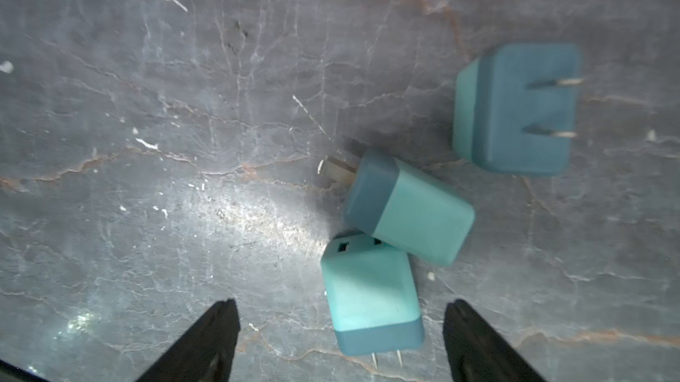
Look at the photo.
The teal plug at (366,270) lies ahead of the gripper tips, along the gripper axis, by 1.1 inches.
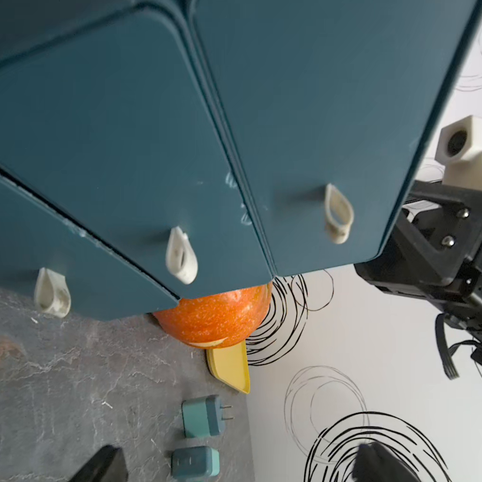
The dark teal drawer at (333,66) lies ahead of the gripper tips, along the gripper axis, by 1.4 inches.
